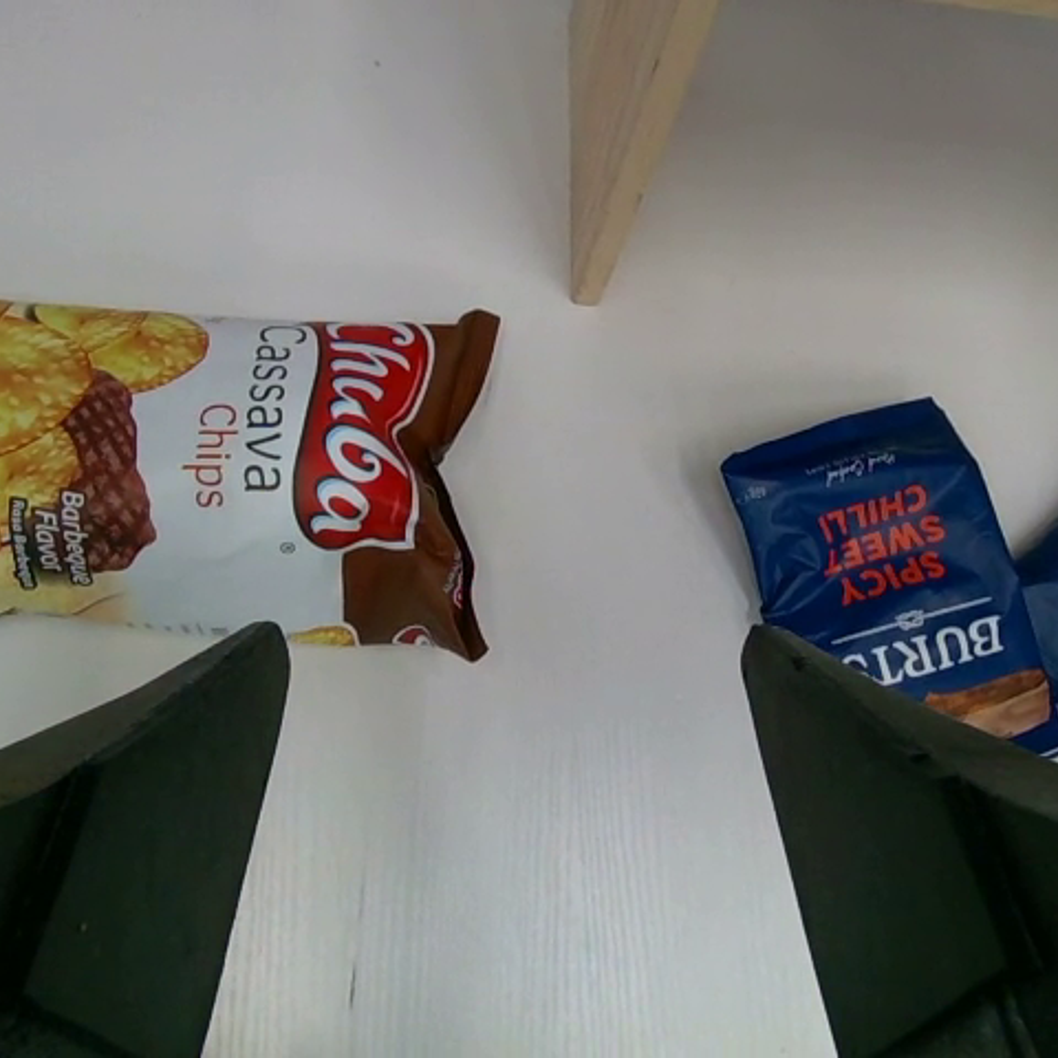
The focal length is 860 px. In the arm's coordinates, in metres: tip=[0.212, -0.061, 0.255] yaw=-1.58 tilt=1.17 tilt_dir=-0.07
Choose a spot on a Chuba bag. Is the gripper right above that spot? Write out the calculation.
Chuba bag: at (157, 472)
Where the gripper would land: (452, 741)
Gap right in the image ≈ -0.115 m
Gap up in the image ≈ 0.087 m
Image right, in the arm's axes = (cos(yaw), sin(yaw)) = (cos(-1.58), sin(-1.58)) = (-0.009, -1.000)
Image up, in the arm's axes = (-sin(yaw), cos(yaw)) = (1.000, -0.009)
Move = gap right · image right + gap up · image up = -0.115 · (-0.009, -1.000) + 0.087 · (1.000, -0.009) = (0.088, 0.114) m
Target = tip + move = (0.212, -0.061) + (0.088, 0.114) = (0.300, 0.053) m
Distance to move = √(0.088² + 0.114²) = 0.144 m
Lined up (within 0.02 m)? 0.144 ≥ 0.02, so no
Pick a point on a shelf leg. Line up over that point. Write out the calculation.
Shelf leg: at (629, 131)
Where the gripper would land: (452, 741)
Gap right in the image ≈ 0.056 m
Gap up in the image ≈ 0.229 m
Image right, in the arm's axes = (cos(yaw), sin(yaw)) = (cos(-1.58), sin(-1.58)) = (-0.009, -1.000)
Image up, in the arm's axes = (-sin(yaw), cos(yaw)) = (1.000, -0.009)
Move = gap right · image right + gap up · image up = 0.056 · (-0.009, -1.000) + 0.229 · (1.000, -0.009) = (0.228, -0.058) m
Target = tip + move = (0.212, -0.061) + (0.228, -0.058) = (0.440, -0.119) m
Distance to move = √(0.228² + (-0.058)²) = 0.235 m
Lined up before the move (within 0.02 m)? 0.235 ≥ 0.02, so no
